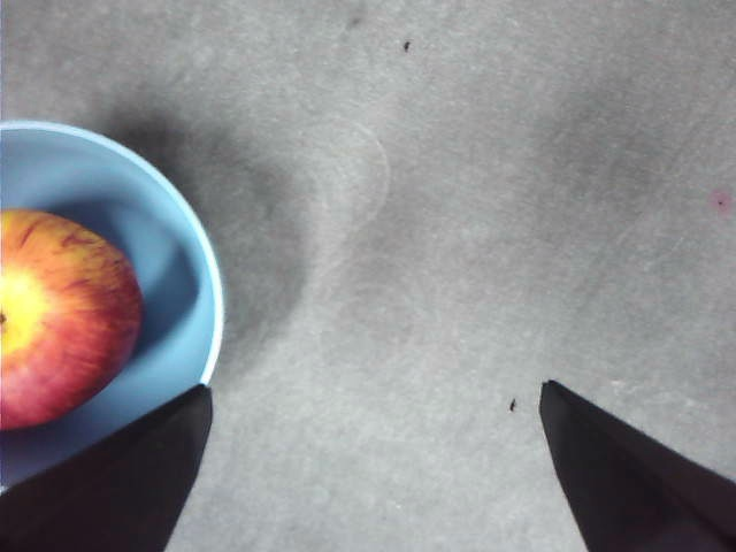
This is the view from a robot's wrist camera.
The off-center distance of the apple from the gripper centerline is 3.7in to the left.
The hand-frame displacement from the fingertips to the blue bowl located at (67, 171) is 4.7in to the left, 1.5in up and 3.7in forward.
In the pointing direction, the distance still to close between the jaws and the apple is 1.7in.
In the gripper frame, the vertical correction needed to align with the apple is 0.4in up.
